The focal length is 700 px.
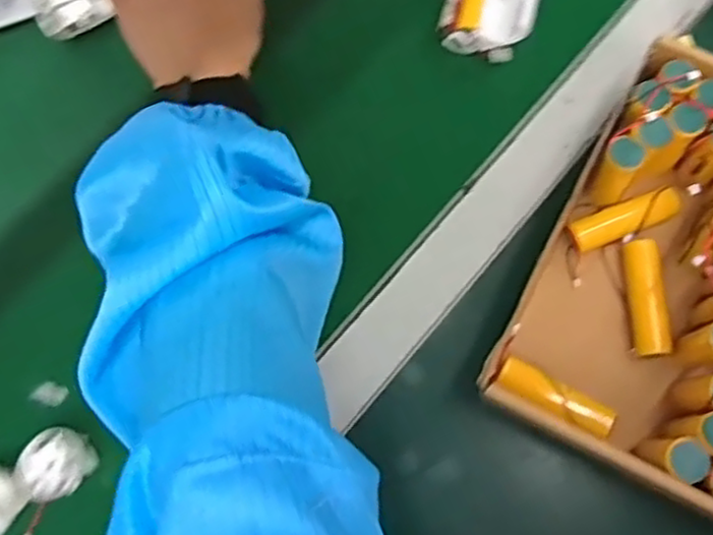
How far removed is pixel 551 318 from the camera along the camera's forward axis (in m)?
0.438

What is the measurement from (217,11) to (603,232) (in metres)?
0.263

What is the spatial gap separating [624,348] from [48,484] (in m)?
0.347

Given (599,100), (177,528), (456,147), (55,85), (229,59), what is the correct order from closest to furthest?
(177,528) < (229,59) < (599,100) < (55,85) < (456,147)

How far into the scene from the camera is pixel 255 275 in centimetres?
31.8

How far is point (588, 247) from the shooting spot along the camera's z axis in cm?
43.3

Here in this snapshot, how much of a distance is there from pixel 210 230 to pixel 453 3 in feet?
0.905

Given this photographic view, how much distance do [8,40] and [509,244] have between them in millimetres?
400

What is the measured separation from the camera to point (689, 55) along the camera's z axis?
39.7cm

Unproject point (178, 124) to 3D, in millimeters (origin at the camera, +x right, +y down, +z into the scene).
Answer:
(-77, -64, 318)

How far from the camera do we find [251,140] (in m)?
0.333

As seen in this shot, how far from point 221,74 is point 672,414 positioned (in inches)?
13.04

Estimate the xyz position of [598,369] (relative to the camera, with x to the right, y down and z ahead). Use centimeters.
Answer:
(15.1, 6.3, 42.7)

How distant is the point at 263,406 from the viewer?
28.8 centimetres

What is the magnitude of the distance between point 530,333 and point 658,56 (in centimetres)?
18.8

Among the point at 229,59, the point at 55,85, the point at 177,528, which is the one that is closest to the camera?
the point at 177,528

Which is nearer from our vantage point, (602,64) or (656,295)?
(656,295)

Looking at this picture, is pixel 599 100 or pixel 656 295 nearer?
pixel 656 295

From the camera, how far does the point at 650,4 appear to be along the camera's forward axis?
0.476 m

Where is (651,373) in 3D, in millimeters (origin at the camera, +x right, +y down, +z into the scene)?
(183, 65, 421)

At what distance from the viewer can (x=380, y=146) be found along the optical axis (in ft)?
2.104

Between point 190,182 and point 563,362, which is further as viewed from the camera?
point 563,362

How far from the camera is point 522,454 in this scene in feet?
1.485
